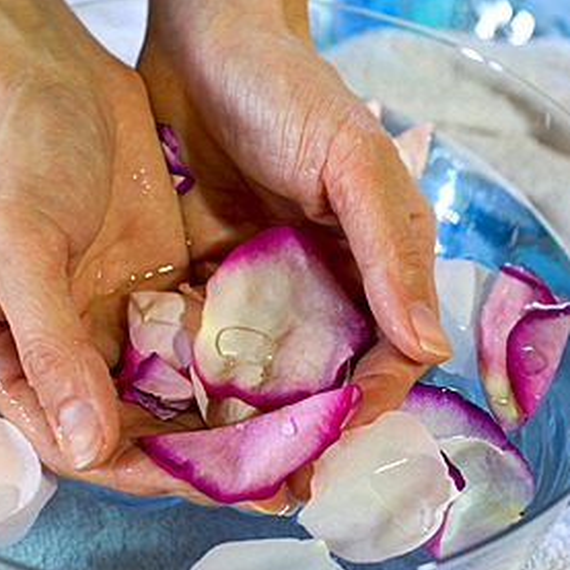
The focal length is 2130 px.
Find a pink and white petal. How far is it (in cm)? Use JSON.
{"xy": [254, 447], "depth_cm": 69.2}
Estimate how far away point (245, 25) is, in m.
0.80
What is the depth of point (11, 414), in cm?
70.4
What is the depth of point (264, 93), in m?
0.77
